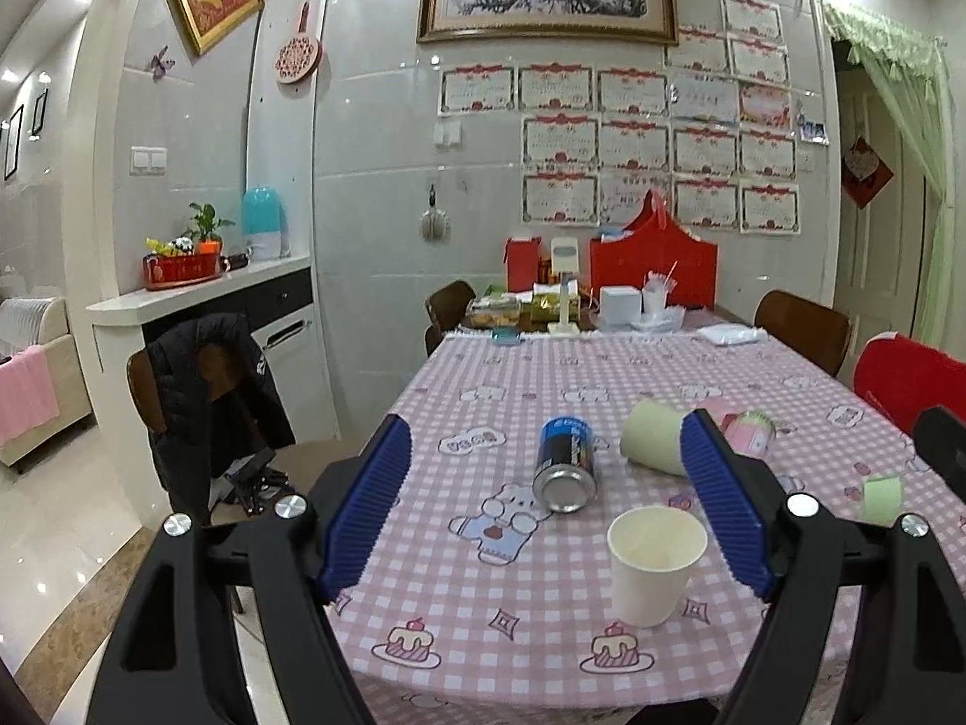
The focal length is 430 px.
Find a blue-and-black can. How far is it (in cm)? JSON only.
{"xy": [565, 486], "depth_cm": 41.6}
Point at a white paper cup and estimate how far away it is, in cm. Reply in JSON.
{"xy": [658, 546], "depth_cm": 30.6}
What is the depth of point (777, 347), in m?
0.944
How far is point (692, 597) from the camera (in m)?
0.301
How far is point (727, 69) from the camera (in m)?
1.400
